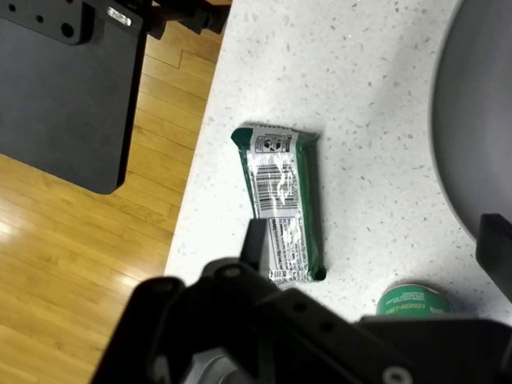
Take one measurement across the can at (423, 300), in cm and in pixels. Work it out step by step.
Real size ≈ 4.9 cm
Opposite edges: (379, 300), (448, 300)
Apparent size = 448 - 379 = 69 px
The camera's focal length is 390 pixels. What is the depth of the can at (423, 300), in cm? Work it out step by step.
Depth = focal length · real size / apparent size = 390 · 4.9 / 69 = 27.7 cm
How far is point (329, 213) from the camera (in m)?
0.28
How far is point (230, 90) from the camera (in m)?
0.26
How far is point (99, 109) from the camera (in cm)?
36.1
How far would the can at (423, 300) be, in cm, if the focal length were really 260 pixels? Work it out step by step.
Depth = focal length · real size / apparent size = 260 · 4.9 / 69 = 18.5 cm
